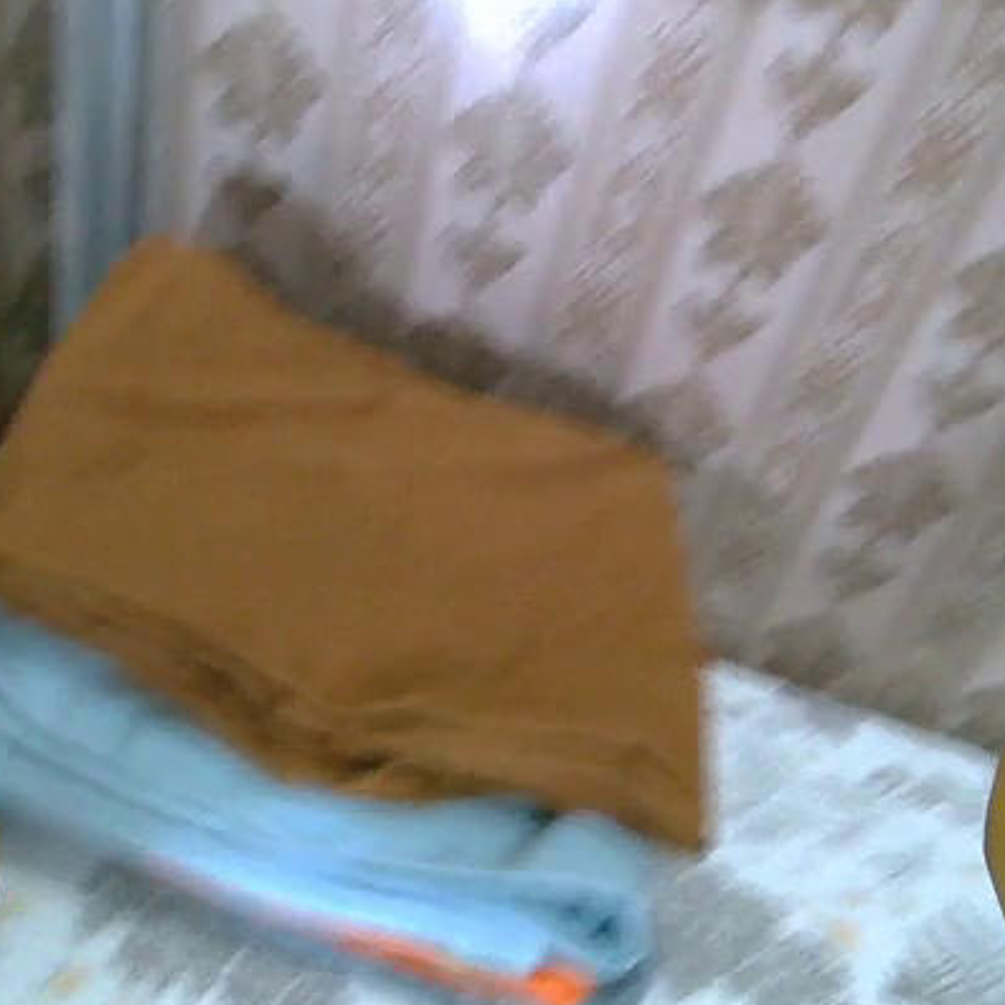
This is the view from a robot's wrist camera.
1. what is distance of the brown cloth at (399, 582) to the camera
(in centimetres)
About 44.6 centimetres.
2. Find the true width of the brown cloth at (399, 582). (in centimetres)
Around 31.9 centimetres, I'd say.
